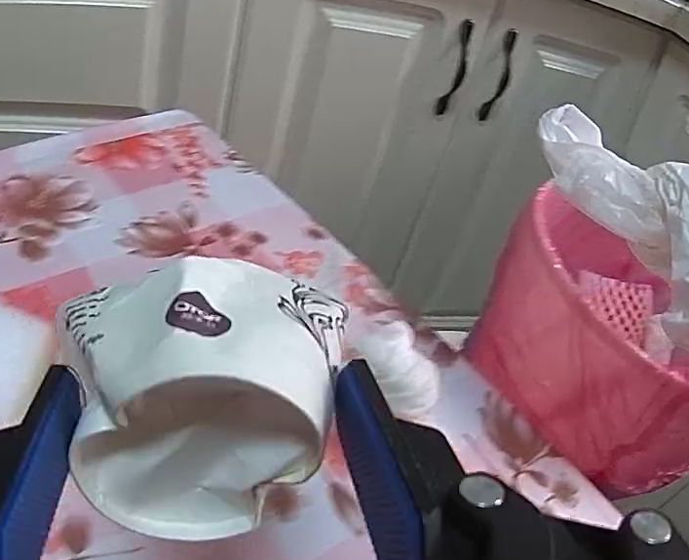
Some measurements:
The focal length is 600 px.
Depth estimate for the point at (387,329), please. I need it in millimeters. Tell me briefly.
The point at (387,329) is at a depth of 325 mm.

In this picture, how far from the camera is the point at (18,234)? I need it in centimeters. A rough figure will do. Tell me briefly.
The z-distance from the camera to the point at (18,234) is 35 cm.

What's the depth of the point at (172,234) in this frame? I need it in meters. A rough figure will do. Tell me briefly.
The camera is separated from the point at (172,234) by 0.40 m.

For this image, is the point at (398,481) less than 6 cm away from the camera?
No.

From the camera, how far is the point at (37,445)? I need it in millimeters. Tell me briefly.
In this image, the depth of the point at (37,445) is roughly 86 mm.

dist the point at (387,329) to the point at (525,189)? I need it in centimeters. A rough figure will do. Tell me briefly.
Taking depth into account, the point at (387,329) and the point at (525,189) are 63 cm apart.

